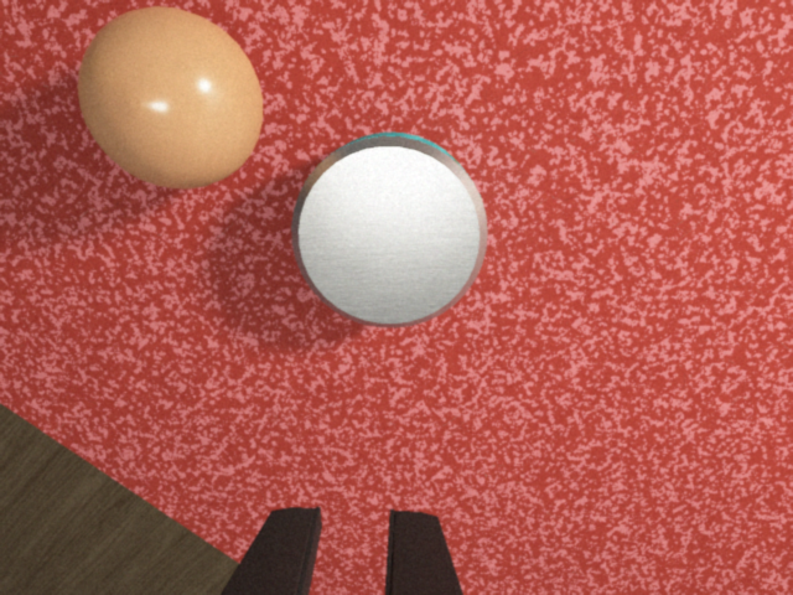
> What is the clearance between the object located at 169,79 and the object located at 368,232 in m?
0.025 meters
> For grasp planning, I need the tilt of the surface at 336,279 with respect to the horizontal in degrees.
0°
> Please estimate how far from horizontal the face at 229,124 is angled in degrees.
56°
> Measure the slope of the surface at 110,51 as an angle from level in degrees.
35°
